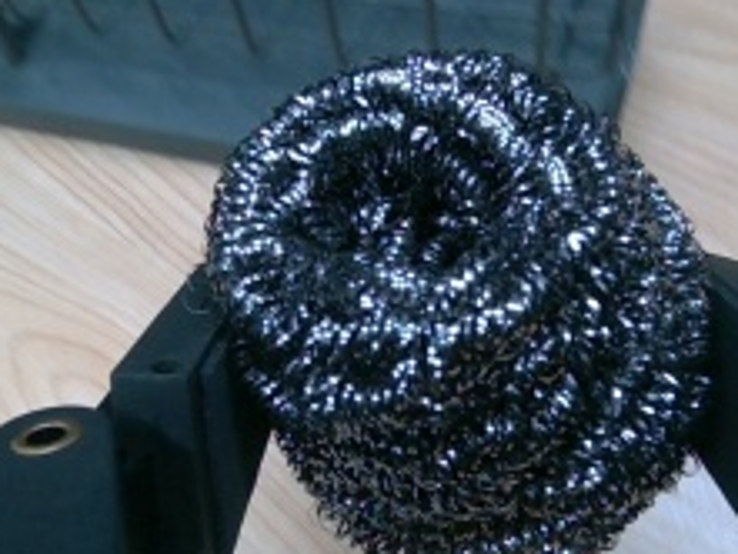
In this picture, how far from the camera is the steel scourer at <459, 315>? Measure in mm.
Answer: roughly 68 mm
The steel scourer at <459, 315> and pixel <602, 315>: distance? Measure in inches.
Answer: roughly 0.6 in
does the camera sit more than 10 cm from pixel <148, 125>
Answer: yes
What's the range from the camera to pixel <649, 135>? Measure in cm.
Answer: roughly 22.9 cm
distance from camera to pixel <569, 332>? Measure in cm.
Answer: roughly 7.0 cm
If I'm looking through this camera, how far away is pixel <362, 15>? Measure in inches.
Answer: roughly 9.6 in
